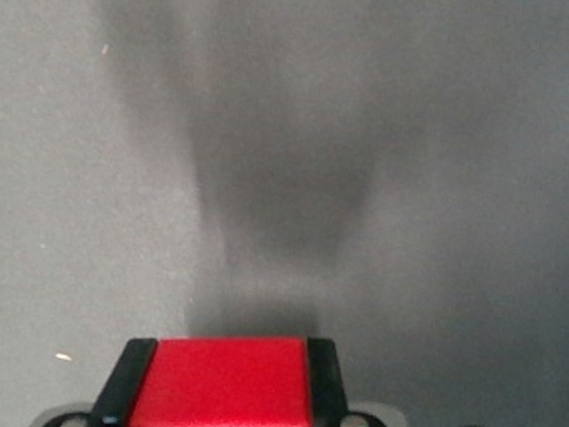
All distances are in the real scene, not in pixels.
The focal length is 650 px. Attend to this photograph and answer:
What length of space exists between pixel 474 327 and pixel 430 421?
39 millimetres

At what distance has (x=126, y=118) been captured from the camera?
0.647 feet

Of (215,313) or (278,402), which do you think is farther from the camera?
(215,313)

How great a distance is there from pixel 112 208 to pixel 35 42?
5.7cm

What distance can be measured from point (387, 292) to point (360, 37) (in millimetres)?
84

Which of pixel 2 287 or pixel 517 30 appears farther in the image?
pixel 2 287

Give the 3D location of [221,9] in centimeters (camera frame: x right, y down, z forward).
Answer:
(-1.9, -6.0, 18.6)

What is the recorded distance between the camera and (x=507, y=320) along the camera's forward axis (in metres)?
0.223

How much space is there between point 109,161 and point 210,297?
5.6 cm

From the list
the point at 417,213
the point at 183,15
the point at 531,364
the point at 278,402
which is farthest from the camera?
the point at 531,364

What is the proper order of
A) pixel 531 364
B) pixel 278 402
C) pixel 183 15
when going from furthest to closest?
1. pixel 531 364
2. pixel 183 15
3. pixel 278 402

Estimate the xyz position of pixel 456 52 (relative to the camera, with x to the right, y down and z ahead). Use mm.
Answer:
(51, -48, 191)

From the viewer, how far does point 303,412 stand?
125mm

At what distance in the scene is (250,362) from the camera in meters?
0.142

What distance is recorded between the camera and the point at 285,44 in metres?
0.190

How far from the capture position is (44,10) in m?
0.185

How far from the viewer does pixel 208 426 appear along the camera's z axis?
0.405 ft

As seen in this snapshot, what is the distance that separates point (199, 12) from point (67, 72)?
1.76 inches

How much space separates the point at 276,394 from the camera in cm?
13.1

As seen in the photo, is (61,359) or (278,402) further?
(61,359)

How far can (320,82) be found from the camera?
0.194 metres

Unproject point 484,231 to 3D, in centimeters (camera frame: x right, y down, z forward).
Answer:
(6.4, 0.6, 21.1)

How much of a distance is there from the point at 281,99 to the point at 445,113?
0.165 ft
